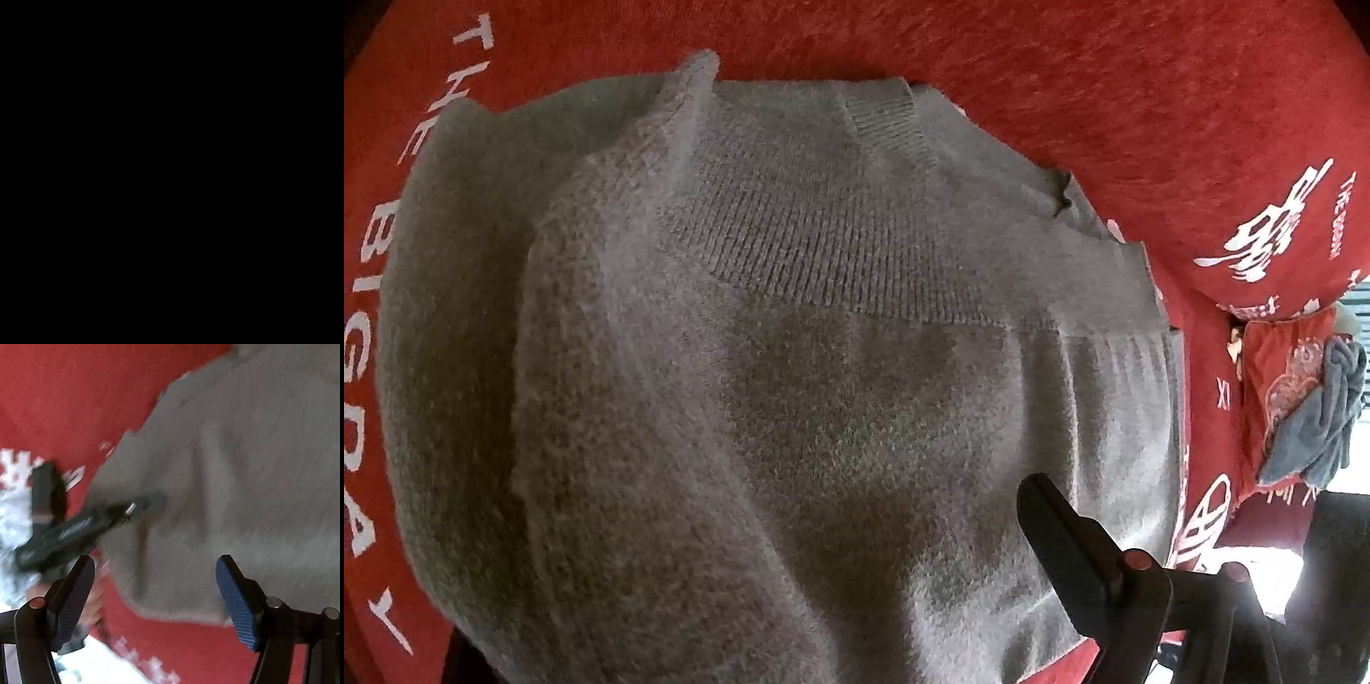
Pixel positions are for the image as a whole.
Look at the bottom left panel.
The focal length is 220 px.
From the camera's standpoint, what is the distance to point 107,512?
0.565ft

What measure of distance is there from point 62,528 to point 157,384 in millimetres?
227

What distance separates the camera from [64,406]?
0.291m

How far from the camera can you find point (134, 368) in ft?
0.763

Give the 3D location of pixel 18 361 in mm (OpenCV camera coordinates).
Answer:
(-212, -213, 194)

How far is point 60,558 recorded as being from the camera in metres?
0.184

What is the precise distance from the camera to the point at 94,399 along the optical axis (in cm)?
28.5

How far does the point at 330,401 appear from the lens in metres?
0.123

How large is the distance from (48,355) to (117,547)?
0.270 metres

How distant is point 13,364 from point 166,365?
8.88 inches

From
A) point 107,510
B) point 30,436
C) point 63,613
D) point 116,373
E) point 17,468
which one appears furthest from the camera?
point 17,468

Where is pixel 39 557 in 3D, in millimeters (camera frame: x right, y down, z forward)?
(-114, 40, 165)

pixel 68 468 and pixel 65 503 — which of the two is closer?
pixel 65 503

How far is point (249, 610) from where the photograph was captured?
0.249ft

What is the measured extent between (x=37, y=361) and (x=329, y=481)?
36.1 centimetres

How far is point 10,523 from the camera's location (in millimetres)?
614

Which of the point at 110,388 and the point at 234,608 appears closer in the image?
the point at 234,608
